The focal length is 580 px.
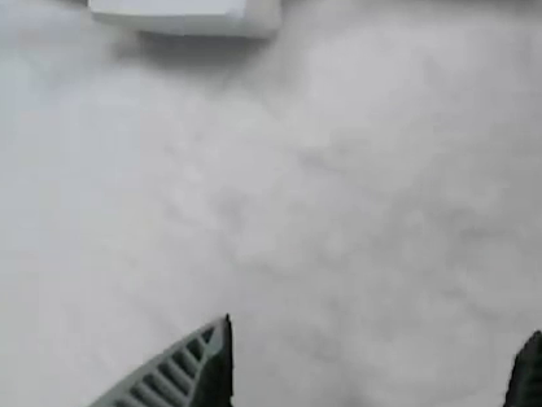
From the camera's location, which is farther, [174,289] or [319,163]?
[174,289]

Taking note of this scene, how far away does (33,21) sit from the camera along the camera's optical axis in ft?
0.619

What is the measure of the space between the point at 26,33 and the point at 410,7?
12.4cm

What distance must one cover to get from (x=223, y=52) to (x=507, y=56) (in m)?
0.071

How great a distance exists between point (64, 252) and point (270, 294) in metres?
0.079

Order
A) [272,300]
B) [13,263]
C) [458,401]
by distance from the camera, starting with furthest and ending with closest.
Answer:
[13,263]
[272,300]
[458,401]

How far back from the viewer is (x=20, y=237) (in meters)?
0.208

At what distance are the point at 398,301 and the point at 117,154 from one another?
0.314 feet

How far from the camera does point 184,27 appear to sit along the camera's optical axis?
0.146 metres

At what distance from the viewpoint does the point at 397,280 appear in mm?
146

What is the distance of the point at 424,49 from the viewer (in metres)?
0.135

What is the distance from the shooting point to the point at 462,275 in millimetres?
139

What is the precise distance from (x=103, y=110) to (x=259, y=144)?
5.5cm

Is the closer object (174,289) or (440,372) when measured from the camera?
(440,372)

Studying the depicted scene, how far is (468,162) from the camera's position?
0.441 ft

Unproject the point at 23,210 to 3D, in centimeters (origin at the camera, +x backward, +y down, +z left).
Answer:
(-20.5, 0.3, 8.6)

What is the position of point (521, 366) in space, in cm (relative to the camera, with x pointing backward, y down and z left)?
(-10.5, 2.9, -4.5)

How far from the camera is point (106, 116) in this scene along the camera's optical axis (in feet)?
0.594

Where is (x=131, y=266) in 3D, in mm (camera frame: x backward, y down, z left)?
(-186, 20, 45)

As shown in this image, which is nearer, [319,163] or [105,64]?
[319,163]

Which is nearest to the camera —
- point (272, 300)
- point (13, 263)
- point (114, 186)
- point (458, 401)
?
point (458, 401)

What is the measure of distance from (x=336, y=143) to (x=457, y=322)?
0.053 m

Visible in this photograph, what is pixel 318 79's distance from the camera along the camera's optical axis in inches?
5.82
